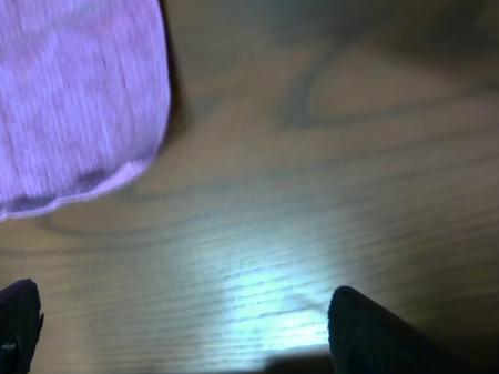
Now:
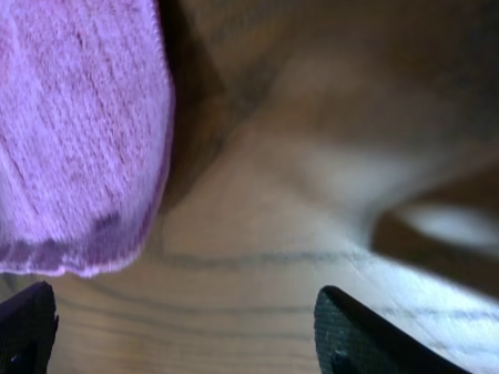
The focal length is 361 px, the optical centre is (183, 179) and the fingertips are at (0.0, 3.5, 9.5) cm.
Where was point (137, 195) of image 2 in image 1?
[127, 155]
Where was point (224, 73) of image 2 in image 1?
[193, 95]
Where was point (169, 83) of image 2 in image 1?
[166, 93]
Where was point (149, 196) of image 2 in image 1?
[140, 155]
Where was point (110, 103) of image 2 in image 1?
[117, 101]
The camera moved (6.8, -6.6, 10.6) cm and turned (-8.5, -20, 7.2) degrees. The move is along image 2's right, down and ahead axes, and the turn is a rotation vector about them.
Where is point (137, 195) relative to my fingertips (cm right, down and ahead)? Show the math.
In image 1: (127, 155)
Lens distortion: small
Corrected for the turn = (127, 155) rotated by (8.5, 20, -7.2) degrees = (248, 99)
Parallax in x = 248 - 137 = 111 px
Pixels from centre = 248 - 183 = 65 px
Depth = (focal length * move right - pixels from centre * move ahead) / parallax = (361 * 6.8 - 65 * 10.6) / 111 = (2454.8 - 689) / 111 = 1765.8 / 111 = 15.9 cm
Right of the camera = (x - centre x) * depth / focal length = (137 - 183) * 15.9 / 361 = -2.0 cm
Down from the camera = (y - centre y) * depth / focal length = (195 - 179) * 15.9 / 361 = 0.7 cm
From the fingertips = (right, down, depth) - fingertips = (-2.0, 0.7, 15.9) - (0.0, 3.5, 9.5) = (-2.0, -2.8, 6.4) cm
Between the fingers? no
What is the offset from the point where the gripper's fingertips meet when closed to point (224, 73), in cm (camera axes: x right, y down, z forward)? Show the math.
In image 1: (193, 95)
Lens distortion: small
Corrected for the turn = (193, 95) rotated by (8.5, 20, -7.2) degrees = (314, 18)
Parallax in x = 314 - 224 = 90 px
Pixels from centre = 314 - 183 = 131 px
Depth = (focal length * move right - pixels from centre * move ahead) / parallax = (361 * 6.8 - 131 * 10.6) / 90 = (2454.8 - 1388.6) / 90 = 1066.2 / 90 = 11.8 cm
Right of the camera = (x - centre x) * depth / focal length = (224 - 183) * 11.8 / 361 = 1.3 cm
Down from the camera = (y - centre y) * depth / focal length = (73 - 179) * 11.8 / 361 = -3.5 cm
From the fingertips = (right, down, depth) - fingertips = (1.3, -3.5, 11.8) - (0.0, 3.5, 9.5) = (1.3, -7.0, 2.3) cm
Between the fingers? no
